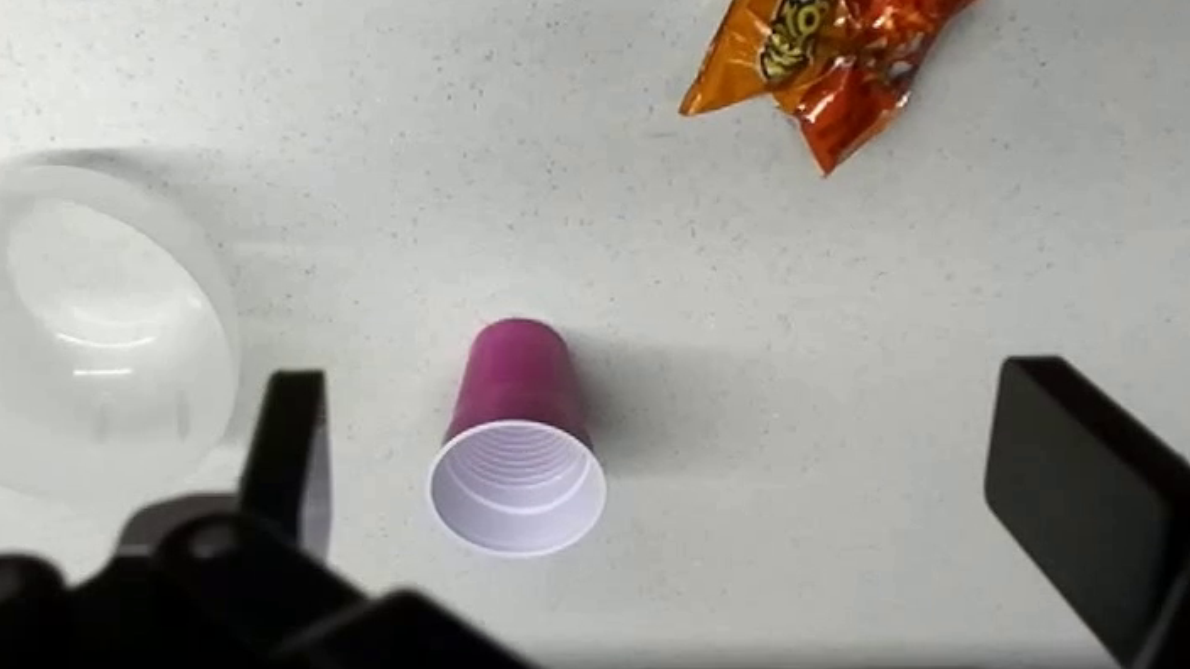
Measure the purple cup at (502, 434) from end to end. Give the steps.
True size ~ 12.4 cm
Opposite edges: (476, 338), (535, 555)
Size in pixels = sqrt((535 - 476)**2 + (555 - 338)**2) = 225 px
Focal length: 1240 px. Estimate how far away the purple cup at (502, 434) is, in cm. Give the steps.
Depth = focal length * true size / size in pixels = 1240 * 12.4 / 225 = 68.3 cm
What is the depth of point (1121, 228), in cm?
64.9
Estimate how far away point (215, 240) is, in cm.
69.8
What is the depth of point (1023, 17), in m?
0.593
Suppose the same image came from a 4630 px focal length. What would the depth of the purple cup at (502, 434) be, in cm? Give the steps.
Depth = focal length * true size / size in pixels = 4630 * 12.4 / 225 = 255.2 cm
